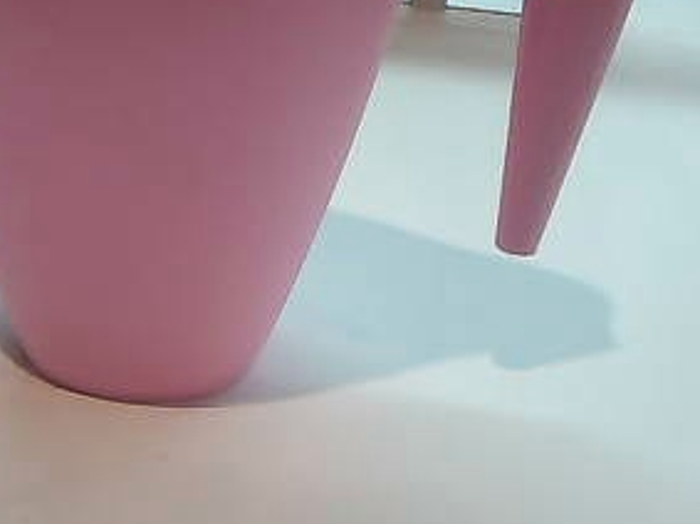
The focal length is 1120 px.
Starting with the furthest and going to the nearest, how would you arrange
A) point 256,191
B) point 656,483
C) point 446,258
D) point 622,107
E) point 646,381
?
point 622,107
point 446,258
point 646,381
point 656,483
point 256,191

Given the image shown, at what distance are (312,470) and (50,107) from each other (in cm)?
13.3

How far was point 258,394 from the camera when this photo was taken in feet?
1.195

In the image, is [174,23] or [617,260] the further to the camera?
[617,260]

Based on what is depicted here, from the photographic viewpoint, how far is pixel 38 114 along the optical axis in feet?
0.930

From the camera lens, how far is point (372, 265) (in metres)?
0.442

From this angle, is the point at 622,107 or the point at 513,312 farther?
the point at 622,107

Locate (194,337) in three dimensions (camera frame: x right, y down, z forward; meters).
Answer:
(-0.047, 0.023, 0.337)

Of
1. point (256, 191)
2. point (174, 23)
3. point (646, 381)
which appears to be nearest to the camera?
point (174, 23)

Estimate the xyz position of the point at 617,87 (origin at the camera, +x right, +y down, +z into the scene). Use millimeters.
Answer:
(142, -93, 628)

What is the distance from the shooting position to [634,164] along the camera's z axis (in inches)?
21.44

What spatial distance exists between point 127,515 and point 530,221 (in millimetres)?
148

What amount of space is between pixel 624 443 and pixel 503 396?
0.040 m

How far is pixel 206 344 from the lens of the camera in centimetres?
34.2

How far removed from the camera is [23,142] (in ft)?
0.950

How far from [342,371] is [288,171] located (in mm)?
95

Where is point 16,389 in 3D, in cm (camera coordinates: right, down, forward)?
(-10.7, 4.1, 35.2)

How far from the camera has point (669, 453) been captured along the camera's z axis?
362mm

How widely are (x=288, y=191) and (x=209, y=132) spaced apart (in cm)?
3.5

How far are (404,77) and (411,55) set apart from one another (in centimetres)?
3.6

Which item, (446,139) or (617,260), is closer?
(617,260)

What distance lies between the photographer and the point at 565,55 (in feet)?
1.038

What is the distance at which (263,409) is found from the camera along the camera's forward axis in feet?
1.175
